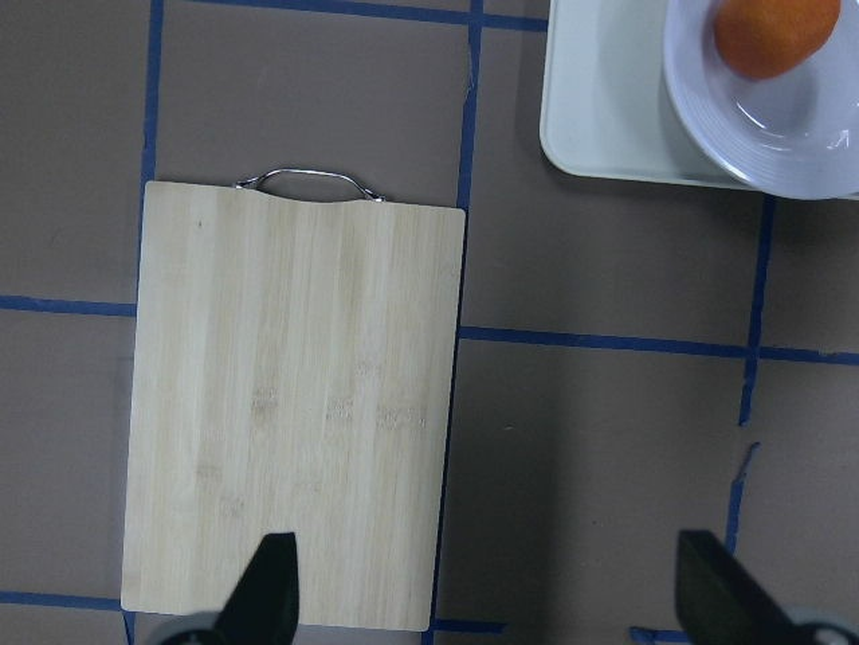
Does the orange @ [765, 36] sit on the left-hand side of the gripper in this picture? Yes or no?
No.
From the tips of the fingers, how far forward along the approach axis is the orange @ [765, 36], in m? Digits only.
0.295
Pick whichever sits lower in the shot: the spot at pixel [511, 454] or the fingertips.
The fingertips.
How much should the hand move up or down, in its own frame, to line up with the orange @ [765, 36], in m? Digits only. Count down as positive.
-0.228
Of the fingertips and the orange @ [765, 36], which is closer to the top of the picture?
The orange @ [765, 36].
